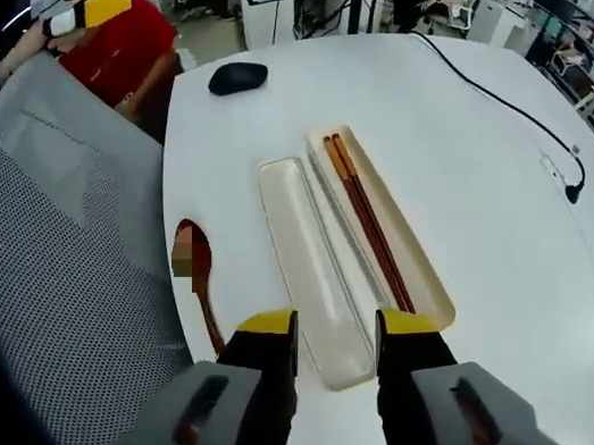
**Question:** Point [501, 149]: how much farther than point [423, 305]?
(A) 7.4 centimetres
(B) 10.6 centimetres
**Answer:** A

**Question:** how far between point [220, 189] and point [493, 288]
(A) 32.6 centimetres
(B) 18.5 centimetres
**Answer:** A

**Question:** Relative to the camera, is point [136, 137] farther off than point [493, 288]?
(A) No
(B) Yes
**Answer:** B

**Question:** I need the actual distance from point [136, 137] to point [423, 305], not the on-screen one.
(A) 20.6 centimetres
(B) 10.8 centimetres
(C) 39.0 centimetres
(D) 74.0 centimetres
**Answer:** C

**Question:** Using depth, how far is point [276, 56] from point [232, 203]?
(A) 32.5 centimetres
(B) 126.0 centimetres
(C) 64.0 centimetres
(D) 248.1 centimetres
**Answer:** A

**Question:** Which object lies further away from the lens, point [276, 56] or point [220, 189]?
(A) point [276, 56]
(B) point [220, 189]
**Answer:** A

**Question:** What's the camera's distance to point [232, 203]?
(A) 25.5 centimetres
(B) 13.5 centimetres
**Answer:** A

